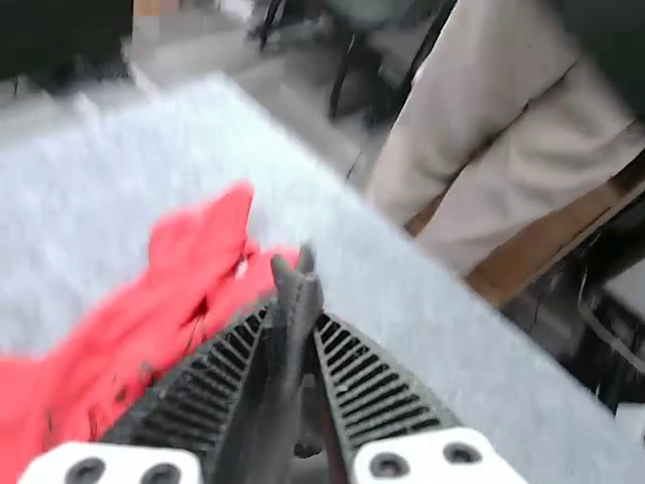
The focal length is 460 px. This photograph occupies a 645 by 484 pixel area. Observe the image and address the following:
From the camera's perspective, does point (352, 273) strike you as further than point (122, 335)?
Yes

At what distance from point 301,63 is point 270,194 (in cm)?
151.1

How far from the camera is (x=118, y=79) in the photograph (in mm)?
1390

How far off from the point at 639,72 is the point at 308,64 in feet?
5.067

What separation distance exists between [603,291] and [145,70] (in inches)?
63.14

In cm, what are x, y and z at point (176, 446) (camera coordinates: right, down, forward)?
(-2.3, 3.6, 7.9)

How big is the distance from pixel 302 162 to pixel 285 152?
26 millimetres

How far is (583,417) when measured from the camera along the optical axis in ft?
1.435

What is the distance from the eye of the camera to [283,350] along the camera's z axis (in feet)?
0.392

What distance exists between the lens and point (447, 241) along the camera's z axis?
82.7cm

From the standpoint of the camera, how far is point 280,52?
6.260 ft

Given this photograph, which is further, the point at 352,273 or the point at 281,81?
the point at 281,81

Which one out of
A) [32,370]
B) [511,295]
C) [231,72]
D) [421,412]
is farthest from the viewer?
[231,72]

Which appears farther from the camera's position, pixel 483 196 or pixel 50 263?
pixel 483 196

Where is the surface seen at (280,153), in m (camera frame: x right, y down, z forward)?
(-0.037, -0.105, 0.583)

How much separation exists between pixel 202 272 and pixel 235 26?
1.818 m

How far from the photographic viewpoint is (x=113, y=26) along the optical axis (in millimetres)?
1224

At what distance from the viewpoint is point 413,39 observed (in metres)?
1.978

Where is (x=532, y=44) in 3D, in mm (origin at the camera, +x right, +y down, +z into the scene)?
(276, -238, 572)

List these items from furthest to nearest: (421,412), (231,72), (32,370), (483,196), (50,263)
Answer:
(231,72) > (483,196) > (50,263) > (32,370) > (421,412)

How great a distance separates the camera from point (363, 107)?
5.822ft

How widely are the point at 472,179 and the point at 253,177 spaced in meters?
0.390

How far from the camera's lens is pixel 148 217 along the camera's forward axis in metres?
0.474
